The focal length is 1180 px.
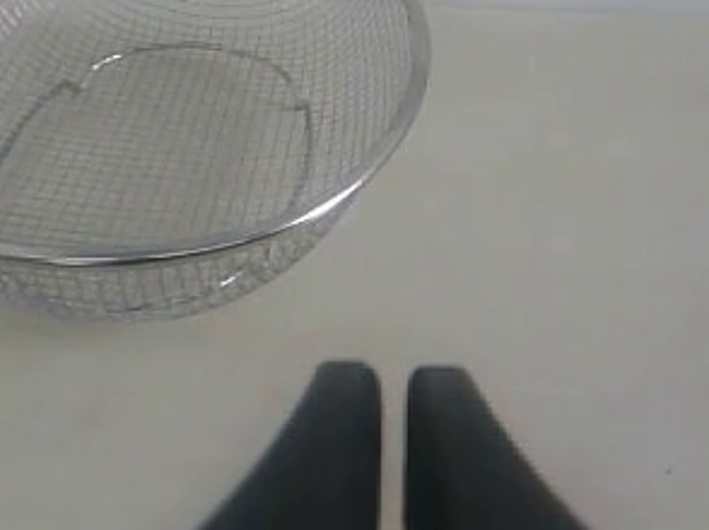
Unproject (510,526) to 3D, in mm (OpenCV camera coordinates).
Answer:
(10, 17, 80)

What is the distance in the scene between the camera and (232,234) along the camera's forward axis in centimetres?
37.3

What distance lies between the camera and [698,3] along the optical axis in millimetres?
685

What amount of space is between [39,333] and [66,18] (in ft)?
0.705

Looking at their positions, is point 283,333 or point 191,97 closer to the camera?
point 283,333

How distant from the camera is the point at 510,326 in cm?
44.7

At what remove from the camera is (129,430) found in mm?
399

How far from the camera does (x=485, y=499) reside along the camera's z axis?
0.275 feet

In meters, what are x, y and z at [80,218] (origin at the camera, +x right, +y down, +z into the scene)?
(-0.112, -0.020, 0.493)

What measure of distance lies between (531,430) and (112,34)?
0.322 metres

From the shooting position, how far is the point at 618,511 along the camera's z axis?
0.376 m

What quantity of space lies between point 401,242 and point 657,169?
14.0 cm

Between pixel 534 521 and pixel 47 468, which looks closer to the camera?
pixel 534 521

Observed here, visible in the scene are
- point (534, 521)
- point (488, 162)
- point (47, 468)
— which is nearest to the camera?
point (534, 521)

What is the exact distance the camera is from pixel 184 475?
383 millimetres

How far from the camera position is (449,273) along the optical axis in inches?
18.66

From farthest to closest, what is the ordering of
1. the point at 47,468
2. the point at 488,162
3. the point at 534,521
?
the point at 488,162 > the point at 47,468 > the point at 534,521

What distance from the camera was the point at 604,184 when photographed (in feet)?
1.757

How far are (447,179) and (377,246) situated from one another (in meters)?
0.063

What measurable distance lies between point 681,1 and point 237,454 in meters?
0.432

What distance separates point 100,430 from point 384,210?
16.5 cm

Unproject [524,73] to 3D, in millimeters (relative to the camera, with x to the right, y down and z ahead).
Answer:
(90, -102, 622)
